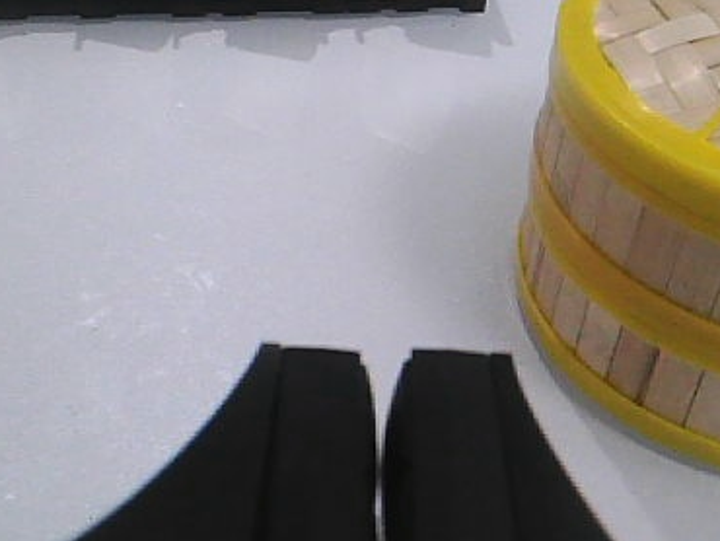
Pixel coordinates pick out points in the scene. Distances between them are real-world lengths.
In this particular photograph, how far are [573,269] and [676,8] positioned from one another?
0.372ft

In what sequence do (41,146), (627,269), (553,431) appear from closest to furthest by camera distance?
(627,269), (553,431), (41,146)

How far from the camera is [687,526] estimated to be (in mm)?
383

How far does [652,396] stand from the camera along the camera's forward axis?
0.394 m

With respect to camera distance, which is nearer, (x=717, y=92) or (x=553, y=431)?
(x=717, y=92)

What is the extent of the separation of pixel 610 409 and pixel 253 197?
0.714ft

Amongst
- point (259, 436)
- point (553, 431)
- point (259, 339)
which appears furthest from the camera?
point (259, 339)

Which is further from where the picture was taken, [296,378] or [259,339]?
[259,339]

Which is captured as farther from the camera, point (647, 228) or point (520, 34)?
point (520, 34)

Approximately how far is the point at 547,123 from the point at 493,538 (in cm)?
33.9

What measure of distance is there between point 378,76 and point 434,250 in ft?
0.530

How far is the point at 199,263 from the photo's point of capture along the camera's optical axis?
47.7 centimetres

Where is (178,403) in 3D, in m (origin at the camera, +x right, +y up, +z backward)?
(-0.078, -0.057, -0.417)

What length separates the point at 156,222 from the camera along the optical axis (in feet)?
1.637

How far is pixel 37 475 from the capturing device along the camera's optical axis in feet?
1.286

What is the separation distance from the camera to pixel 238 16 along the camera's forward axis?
64.9 cm

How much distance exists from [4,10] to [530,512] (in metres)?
0.630

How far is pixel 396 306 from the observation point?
46.1 centimetres

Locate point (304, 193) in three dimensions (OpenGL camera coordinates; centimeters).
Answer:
(-3.0, 4.2, -51.9)

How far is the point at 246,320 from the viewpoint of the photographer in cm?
45.2

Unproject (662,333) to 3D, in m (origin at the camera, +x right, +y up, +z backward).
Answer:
(0.117, -0.024, -0.370)

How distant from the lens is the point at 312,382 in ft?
0.341

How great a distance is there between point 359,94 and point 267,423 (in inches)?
20.03
